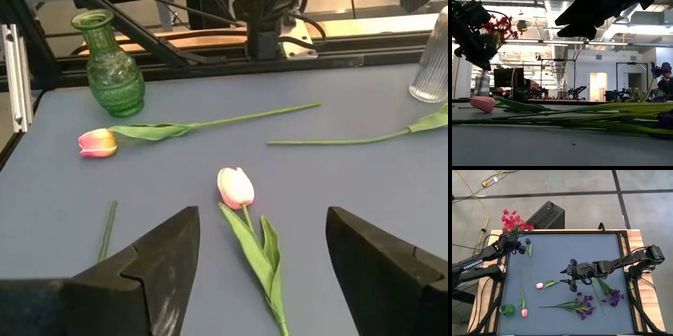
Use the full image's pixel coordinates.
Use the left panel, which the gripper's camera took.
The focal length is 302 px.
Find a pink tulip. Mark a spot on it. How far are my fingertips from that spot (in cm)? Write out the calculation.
Where the fingertips would meet: at (265, 220), depth: about 10.9 cm
Pink tulip: at (236, 187), depth: about 31.8 cm
Forward = object depth - fingertip depth = 31.8 - 10.9 = 20.9 cm
Right of the fingertips: about -1.0 cm
Down from the fingertips: about 0.0 cm
Straight-line distance = sqrt(forward^2 + right^2 + down^2) = sqrt(20.9^2 + (-1.0)^2 + 0.0^2) = 20.9 cm
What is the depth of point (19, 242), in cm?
31.5
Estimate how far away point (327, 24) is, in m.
0.574
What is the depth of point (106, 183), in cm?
36.1
